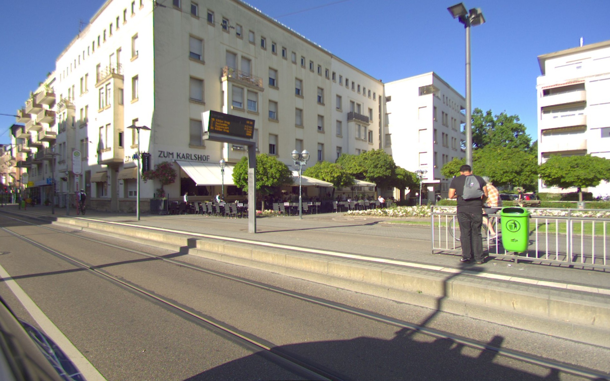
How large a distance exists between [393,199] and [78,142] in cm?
3873

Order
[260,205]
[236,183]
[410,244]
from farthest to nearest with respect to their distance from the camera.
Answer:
[260,205], [236,183], [410,244]

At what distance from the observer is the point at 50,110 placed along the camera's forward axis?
48.2m

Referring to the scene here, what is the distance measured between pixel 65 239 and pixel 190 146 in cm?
1436

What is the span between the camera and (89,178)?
33330 mm

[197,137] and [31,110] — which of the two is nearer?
[197,137]

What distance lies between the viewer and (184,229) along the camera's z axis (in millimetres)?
11599

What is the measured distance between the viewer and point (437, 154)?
1850 inches

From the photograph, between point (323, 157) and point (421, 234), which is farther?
point (323, 157)

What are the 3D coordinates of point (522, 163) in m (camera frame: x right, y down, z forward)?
(20.09, -2.31, 28.66)

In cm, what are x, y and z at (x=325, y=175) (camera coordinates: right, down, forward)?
(221, -115, 2770)

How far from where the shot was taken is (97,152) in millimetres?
27845

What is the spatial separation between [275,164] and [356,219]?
7.34 m

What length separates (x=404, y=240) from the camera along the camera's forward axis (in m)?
8.37

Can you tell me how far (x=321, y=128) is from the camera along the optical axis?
38383 mm

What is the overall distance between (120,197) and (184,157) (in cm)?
726

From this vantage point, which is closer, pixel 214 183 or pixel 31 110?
pixel 214 183

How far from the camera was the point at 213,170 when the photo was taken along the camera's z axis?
25.3 metres

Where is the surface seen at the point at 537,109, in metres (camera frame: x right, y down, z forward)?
(30.21, -9.98, 40.43)

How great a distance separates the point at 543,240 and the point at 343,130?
37483mm

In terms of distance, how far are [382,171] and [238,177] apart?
1722 centimetres

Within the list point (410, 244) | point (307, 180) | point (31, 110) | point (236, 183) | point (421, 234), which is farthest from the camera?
point (31, 110)

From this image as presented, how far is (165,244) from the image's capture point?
882 centimetres
